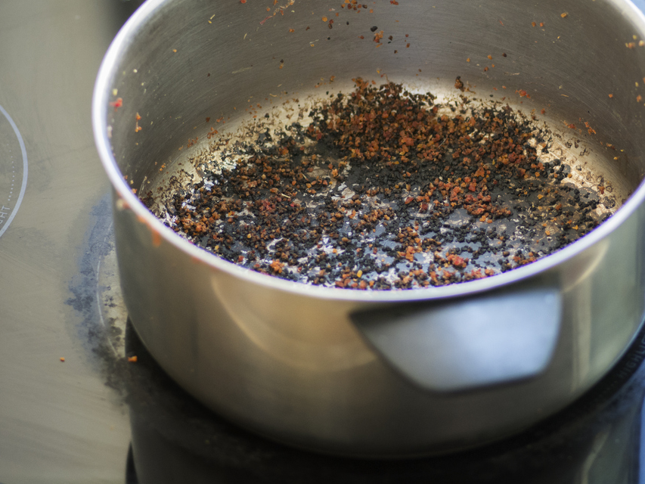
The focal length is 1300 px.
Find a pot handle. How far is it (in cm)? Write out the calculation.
Location: (466, 339)
Edges: (370, 345), (558, 331)
Size in the image = √((558 - 370)² + (345 - 331)²) = 189 px
Real size ≈ 5.7 cm
Depth = focal length · real size / size in the image = 1300 · 5.7 / 189 = 39.2 cm
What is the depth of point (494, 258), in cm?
52.2
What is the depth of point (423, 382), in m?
0.39
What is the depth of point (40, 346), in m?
0.47
